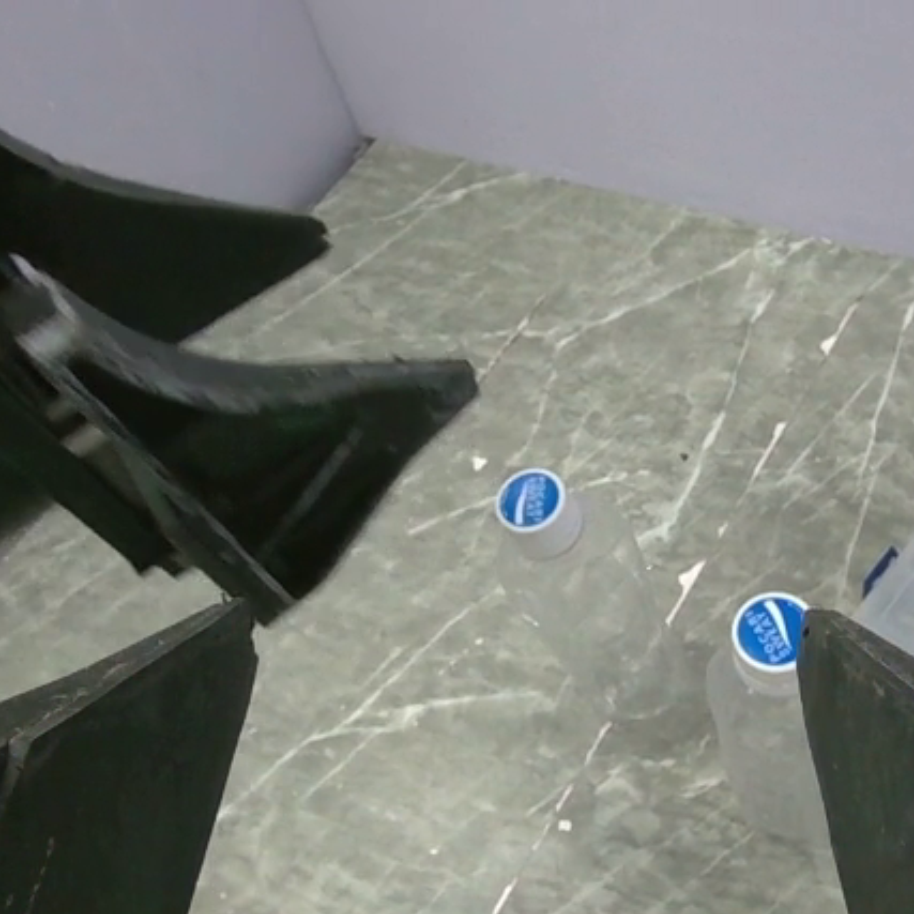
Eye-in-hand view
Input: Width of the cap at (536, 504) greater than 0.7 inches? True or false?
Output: true
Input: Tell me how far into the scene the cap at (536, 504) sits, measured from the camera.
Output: 14.4 inches
